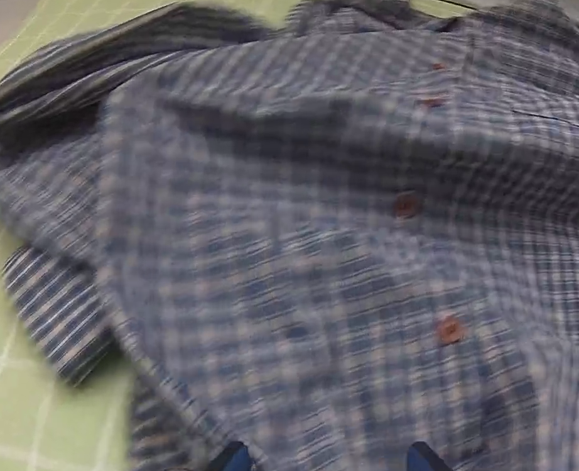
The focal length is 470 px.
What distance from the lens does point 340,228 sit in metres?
0.252

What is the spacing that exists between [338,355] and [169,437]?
0.085 m

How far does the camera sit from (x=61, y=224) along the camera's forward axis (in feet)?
0.755

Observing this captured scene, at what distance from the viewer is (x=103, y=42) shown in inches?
10.83

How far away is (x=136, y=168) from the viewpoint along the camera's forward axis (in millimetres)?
235

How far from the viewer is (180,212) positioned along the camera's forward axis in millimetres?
240

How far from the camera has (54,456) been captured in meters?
0.177

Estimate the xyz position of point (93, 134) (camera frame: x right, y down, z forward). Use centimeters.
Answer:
(-12.3, -6.8, 27.6)

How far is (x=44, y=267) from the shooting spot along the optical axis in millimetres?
224

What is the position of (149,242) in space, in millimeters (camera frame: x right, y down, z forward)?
(-68, 2, 224)

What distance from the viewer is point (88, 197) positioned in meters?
0.240

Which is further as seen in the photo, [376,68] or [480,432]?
[376,68]

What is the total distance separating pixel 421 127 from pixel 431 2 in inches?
12.94

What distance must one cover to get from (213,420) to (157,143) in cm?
14.6

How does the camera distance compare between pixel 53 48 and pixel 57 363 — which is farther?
pixel 53 48

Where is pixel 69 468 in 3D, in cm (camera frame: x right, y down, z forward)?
(-10.1, 9.7, 17.5)

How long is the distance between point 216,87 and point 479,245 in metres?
0.174

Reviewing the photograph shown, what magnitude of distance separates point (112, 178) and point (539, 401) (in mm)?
227

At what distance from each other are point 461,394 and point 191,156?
0.183 m

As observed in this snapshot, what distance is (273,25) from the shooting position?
399mm

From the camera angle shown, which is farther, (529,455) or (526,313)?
(526,313)
